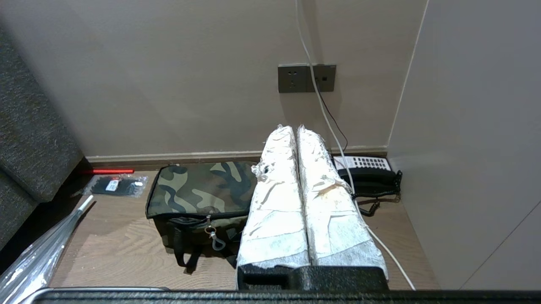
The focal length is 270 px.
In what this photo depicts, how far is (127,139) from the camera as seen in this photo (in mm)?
1008

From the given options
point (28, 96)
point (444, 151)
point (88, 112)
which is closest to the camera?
point (444, 151)

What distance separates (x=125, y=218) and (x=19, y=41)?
0.603 metres

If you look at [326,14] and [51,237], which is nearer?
[326,14]

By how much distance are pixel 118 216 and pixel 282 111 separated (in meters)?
0.669

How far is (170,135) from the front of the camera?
0.995 m

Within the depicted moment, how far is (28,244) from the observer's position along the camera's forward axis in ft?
2.814

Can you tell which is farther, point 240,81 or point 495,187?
point 240,81

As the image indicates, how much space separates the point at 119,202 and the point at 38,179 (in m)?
0.246

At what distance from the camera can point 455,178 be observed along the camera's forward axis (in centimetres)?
62.9

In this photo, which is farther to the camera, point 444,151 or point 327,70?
point 327,70

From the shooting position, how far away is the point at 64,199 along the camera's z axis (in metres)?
0.991

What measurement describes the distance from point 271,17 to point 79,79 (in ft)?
2.062

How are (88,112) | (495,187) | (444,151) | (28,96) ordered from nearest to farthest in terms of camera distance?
(495,187) → (444,151) → (28,96) → (88,112)

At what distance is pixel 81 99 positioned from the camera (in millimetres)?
894

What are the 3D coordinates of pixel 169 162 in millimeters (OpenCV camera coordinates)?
(-400, 36, 1067)

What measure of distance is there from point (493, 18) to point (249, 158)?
2.582 ft

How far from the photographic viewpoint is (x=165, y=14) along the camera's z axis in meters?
0.725

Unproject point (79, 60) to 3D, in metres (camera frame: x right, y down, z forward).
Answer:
(-0.576, -0.278, 0.808)

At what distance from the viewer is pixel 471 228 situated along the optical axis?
1.902 feet

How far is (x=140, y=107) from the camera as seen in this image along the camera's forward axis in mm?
916

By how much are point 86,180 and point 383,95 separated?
1.136m

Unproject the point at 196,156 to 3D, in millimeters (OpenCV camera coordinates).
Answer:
(-292, 11, 1053)
